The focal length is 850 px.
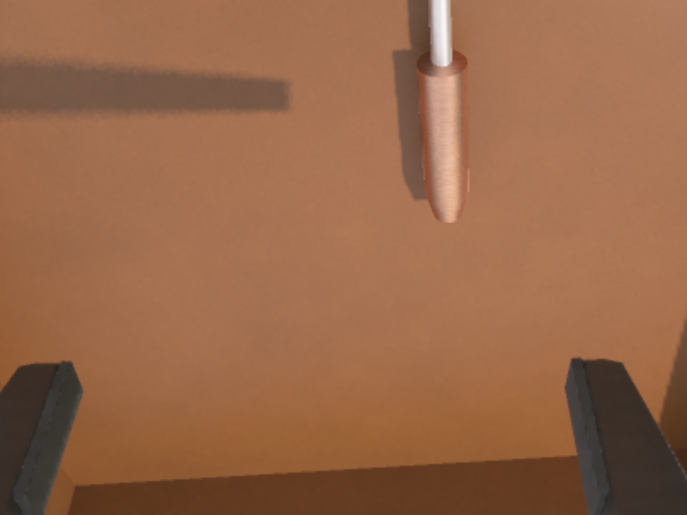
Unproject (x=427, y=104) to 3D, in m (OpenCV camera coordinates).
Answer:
(0.016, -0.030, 0.165)

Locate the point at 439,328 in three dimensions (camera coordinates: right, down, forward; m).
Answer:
(0.026, 0.019, 0.230)

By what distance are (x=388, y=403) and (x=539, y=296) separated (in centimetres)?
6.3

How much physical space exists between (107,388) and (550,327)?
128 mm

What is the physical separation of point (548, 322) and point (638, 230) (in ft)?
0.127

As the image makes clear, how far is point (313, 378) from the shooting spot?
0.812 ft

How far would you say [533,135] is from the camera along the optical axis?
18.1cm

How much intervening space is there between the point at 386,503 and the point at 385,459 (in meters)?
0.014

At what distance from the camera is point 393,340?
234 mm

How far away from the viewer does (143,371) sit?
0.246m

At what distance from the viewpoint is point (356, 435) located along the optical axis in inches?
10.61

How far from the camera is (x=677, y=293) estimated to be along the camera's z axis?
217 millimetres

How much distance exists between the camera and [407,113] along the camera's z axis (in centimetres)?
17.8

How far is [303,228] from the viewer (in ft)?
0.667
